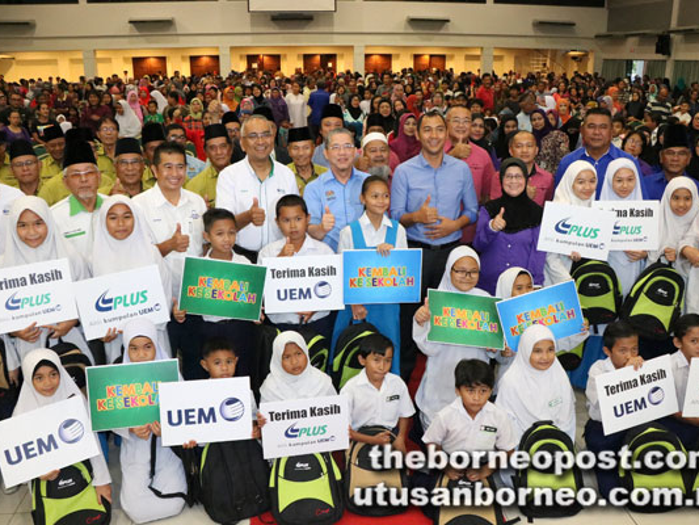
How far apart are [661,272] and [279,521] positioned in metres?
3.32

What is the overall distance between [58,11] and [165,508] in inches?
1139

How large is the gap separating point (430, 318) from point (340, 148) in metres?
1.56

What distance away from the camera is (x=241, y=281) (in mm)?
4232

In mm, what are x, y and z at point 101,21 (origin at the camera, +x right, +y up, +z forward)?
(-10857, 10550, 27377)

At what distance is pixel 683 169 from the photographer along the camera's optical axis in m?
5.72

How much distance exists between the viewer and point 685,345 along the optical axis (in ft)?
13.6

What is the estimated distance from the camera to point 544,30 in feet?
95.4

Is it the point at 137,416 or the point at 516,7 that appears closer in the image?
the point at 137,416

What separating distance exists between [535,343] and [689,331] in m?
1.15

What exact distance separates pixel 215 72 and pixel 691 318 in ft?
90.8

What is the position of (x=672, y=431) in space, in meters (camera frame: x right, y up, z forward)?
(2.17, -1.13, 4.10)

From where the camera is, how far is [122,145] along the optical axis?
17.5ft

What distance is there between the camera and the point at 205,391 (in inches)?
144

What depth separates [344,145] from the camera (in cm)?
483

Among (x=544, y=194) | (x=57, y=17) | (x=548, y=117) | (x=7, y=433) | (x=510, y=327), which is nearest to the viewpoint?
(x=7, y=433)

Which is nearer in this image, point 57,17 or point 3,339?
point 3,339

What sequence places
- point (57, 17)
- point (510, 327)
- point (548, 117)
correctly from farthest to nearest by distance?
point (57, 17) → point (548, 117) → point (510, 327)

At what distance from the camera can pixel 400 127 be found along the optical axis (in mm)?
7541

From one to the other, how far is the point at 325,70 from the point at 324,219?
2458cm

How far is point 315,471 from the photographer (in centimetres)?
379

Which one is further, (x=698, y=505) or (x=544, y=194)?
(x=544, y=194)

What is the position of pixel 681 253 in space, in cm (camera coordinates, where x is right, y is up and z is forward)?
(262, 7, 481)
